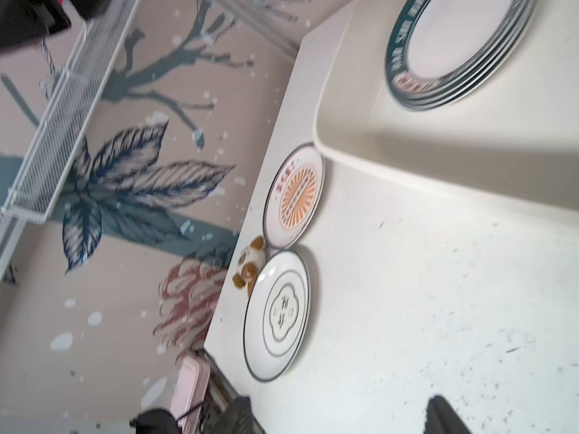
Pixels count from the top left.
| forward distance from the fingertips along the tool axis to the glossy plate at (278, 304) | 34.4cm |
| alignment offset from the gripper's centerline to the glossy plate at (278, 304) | 8.6cm to the left / 24.9cm down |
